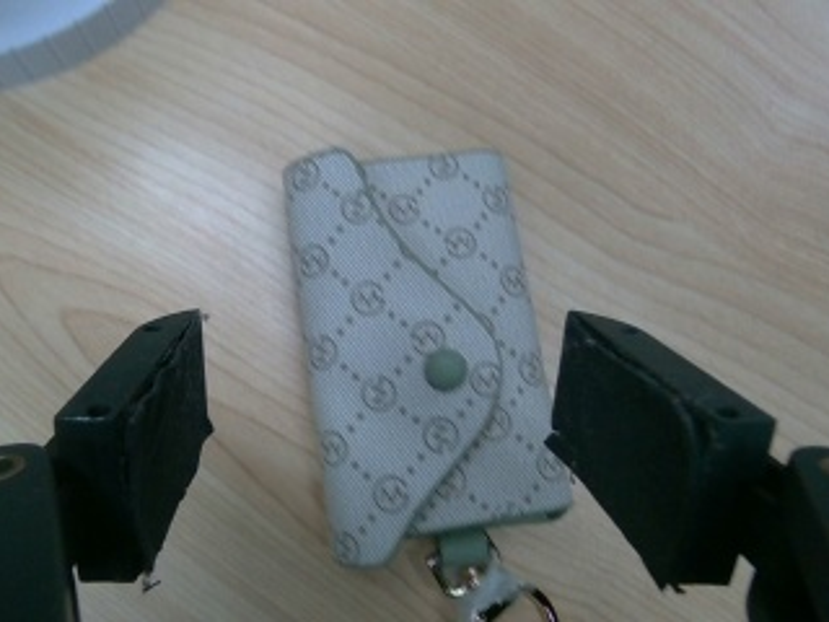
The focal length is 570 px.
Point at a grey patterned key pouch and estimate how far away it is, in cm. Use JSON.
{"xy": [431, 403], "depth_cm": 13.9}
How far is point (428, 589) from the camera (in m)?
0.153
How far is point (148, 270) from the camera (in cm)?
16.7
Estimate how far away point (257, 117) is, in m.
0.177
